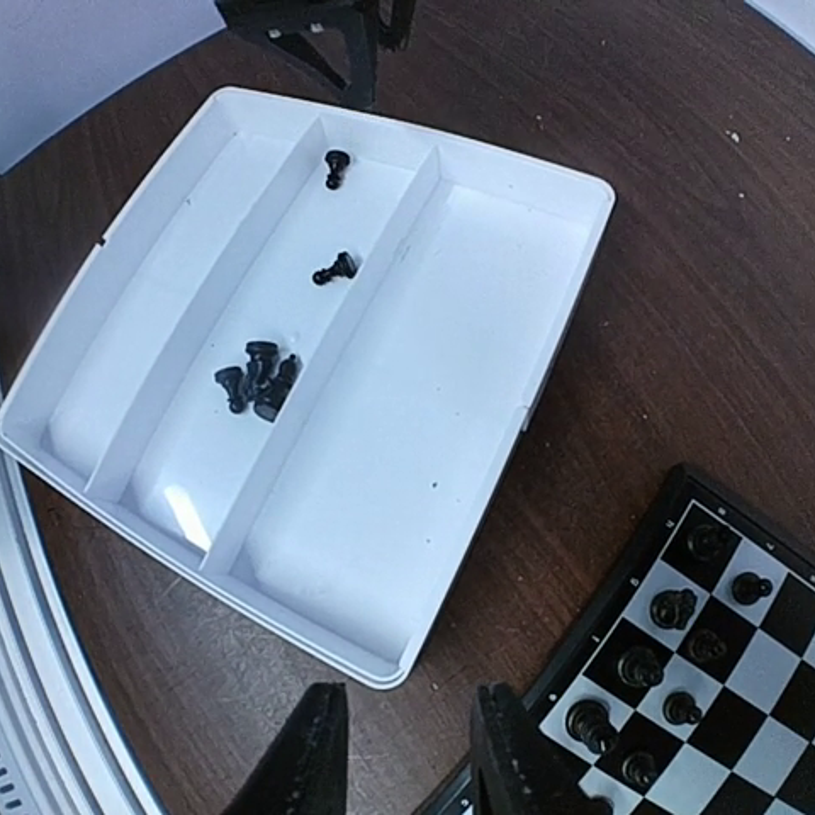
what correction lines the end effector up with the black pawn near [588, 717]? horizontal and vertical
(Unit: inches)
right by 3.2 inches; down by 4.9 inches
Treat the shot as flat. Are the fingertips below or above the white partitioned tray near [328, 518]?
below
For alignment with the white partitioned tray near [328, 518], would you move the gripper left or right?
left
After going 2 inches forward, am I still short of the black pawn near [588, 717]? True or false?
true
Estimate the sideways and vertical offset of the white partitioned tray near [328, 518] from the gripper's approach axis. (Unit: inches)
left by 1.5 inches; down by 3.0 inches
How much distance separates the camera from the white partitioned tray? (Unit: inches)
11.0 inches
